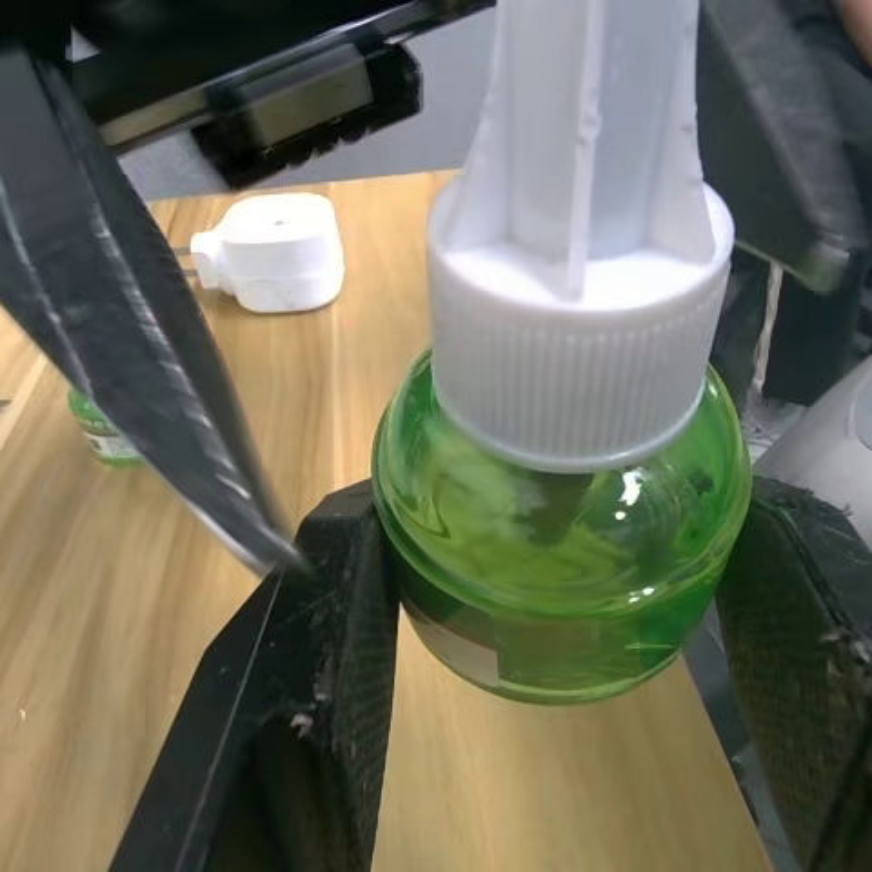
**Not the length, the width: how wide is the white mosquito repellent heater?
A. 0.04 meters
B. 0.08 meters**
B

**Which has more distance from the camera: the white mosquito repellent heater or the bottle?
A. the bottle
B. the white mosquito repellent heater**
B

